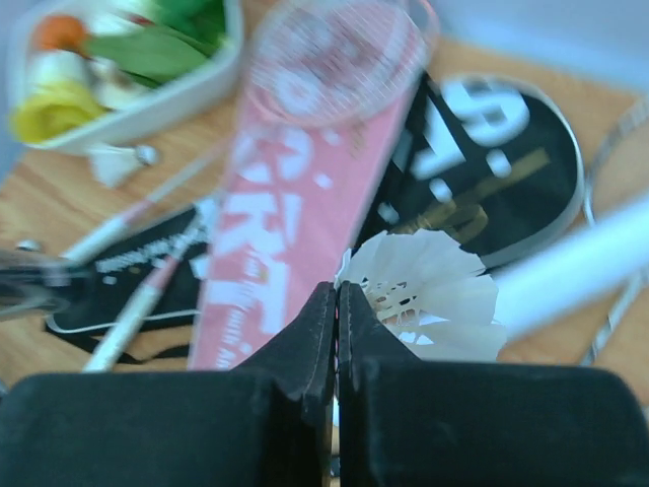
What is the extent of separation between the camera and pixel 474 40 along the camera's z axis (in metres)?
0.57

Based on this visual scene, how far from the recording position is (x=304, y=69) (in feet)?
1.97

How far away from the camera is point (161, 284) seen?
554 mm

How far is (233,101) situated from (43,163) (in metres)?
0.34

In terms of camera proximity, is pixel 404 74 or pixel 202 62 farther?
pixel 202 62

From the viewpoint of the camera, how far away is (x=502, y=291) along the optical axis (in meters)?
0.41

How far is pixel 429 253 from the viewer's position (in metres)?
0.15

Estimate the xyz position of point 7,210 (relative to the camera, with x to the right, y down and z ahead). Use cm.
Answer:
(-50.6, -5.3, 70.4)

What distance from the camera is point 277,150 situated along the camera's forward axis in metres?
0.57

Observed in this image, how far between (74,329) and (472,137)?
56.4 cm

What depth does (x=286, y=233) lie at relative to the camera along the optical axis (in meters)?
0.53

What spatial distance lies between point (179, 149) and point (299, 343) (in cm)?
61.4

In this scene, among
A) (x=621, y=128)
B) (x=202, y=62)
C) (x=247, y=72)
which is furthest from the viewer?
(x=247, y=72)

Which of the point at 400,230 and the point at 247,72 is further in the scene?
the point at 247,72

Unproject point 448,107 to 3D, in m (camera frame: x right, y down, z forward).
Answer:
(0.154, -0.169, 0.531)

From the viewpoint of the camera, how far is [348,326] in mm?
102

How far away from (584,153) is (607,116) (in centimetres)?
5.8

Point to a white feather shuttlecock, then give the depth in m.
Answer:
[434,295], 0.151 m
